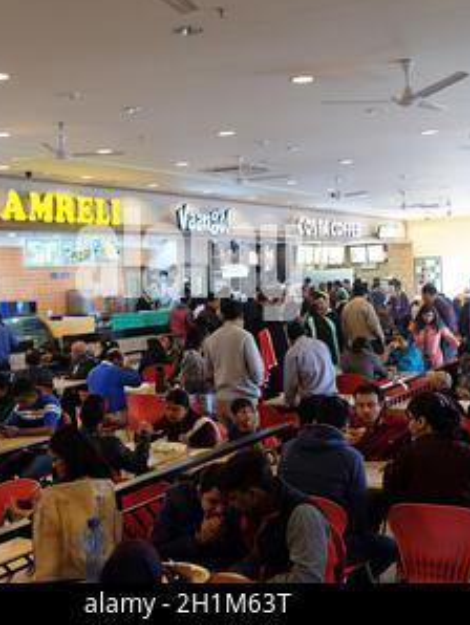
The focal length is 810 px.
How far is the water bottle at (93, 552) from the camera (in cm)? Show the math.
Endpoints: (92, 516), (95, 581)
Actual span ≈ 22.0 cm
Span in pixels = sqrt((95 - 92)^2 + (581 - 516)^2) = 65 px
Depth = focal length * actual span / span in pixels = 810 * 22.0 / 65 = 274.2 cm
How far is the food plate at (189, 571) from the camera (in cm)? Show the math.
Endpoints: (163, 571), (211, 574)
Actual span ≈ 16.1 cm
Span in pixels = sqrt((211 - 163)^2 + (574 - 571)^2) = 48 px
Depth = focal length * actual span / span in pixels = 810 * 16.1 / 48 = 271.7 cm
